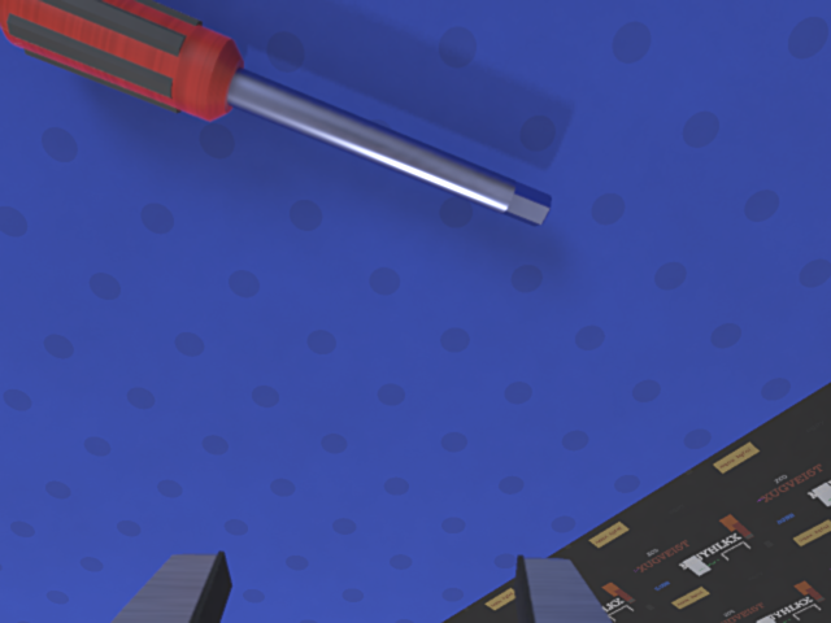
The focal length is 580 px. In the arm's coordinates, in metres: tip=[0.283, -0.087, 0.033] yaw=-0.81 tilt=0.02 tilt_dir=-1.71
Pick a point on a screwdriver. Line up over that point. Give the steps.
Screwdriver: pixel (218, 82)
Where the gripper would land: (392, 329)
Offset right in the image ≈ -0.033 m
Offset up in the image ≈ 0.070 m
Image right, in the arm's axes = (cos(yaw), sin(yaw)) = (cos(-0.81), sin(-0.81)) = (0.689, -0.724)
Image up, in the arm's axes = (-sin(yaw), cos(yaw)) = (0.724, 0.689)
Move = offset right × image right + offset up × image up = -0.033 × (0.689, -0.724) + 0.070 × (0.724, 0.689) = (0.028, 0.072) m
Goal = tip + move = (0.283, -0.087) + (0.028, 0.072) = (0.311, -0.015) m
Length of the move = √(0.028² + 0.072²) = 0.077 m
Lined up already (within 0.02 m)? 0.077 ≥ 0.02, so no
